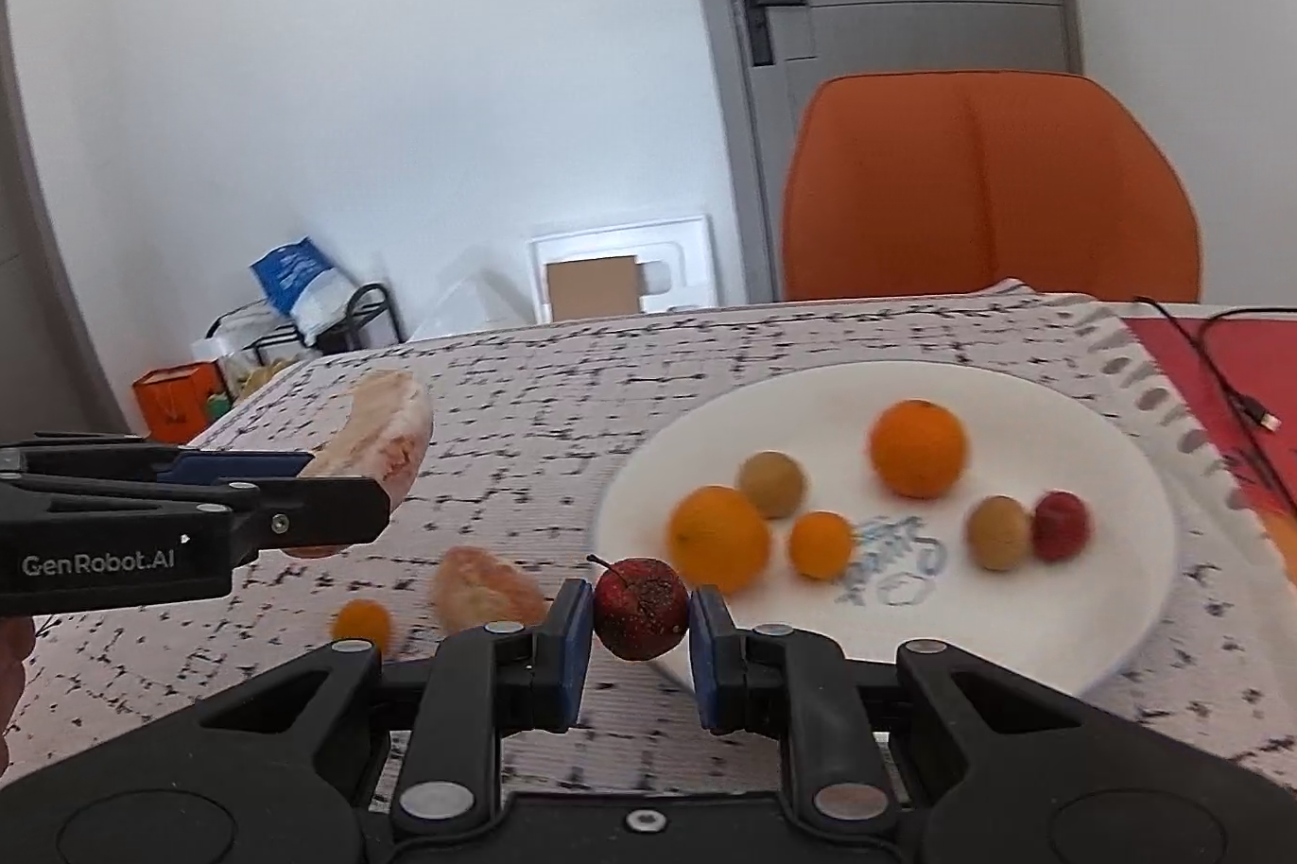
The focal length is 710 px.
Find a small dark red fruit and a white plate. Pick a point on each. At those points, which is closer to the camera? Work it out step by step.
Small dark red fruit: pixel (638, 596), depth ≈ 12.7 cm
White plate: pixel (1063, 625), depth ≈ 19.1 cm
Depths: 12.7 < 19.1
Closer to the camera: small dark red fruit
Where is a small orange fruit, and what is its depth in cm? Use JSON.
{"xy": [917, 441], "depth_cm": 26.1}
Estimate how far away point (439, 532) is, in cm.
31.8
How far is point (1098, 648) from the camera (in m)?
0.159
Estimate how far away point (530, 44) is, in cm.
153.8
